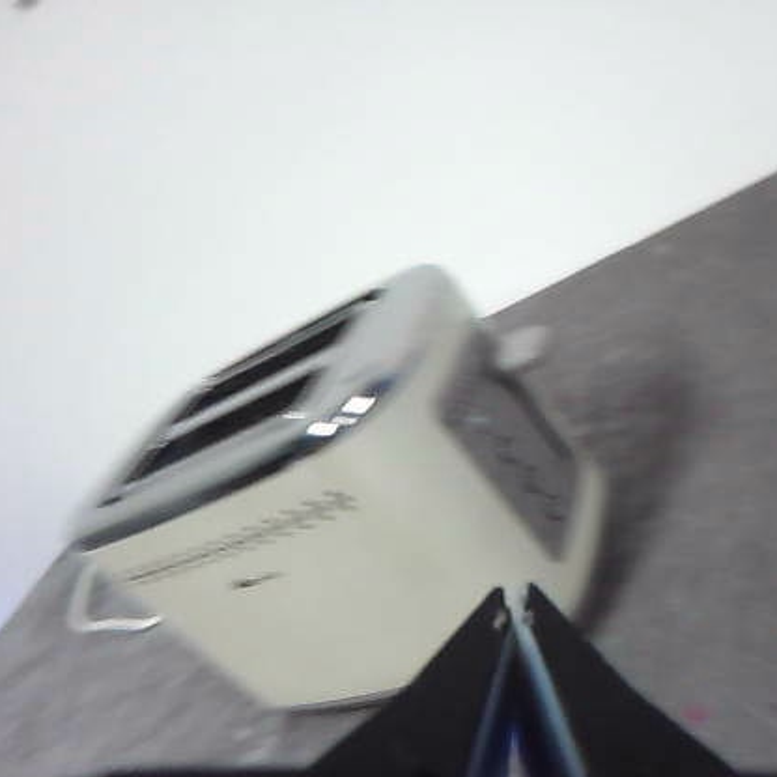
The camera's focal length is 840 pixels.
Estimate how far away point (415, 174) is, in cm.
79.3
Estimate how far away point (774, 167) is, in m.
0.732
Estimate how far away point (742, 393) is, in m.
0.522
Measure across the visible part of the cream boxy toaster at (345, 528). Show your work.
Physical size ≈ 24.2 cm
Edges: (194, 647), (527, 387)
Size in pixels = √((527 − 194)² + (647 − 387)²) = 422 px
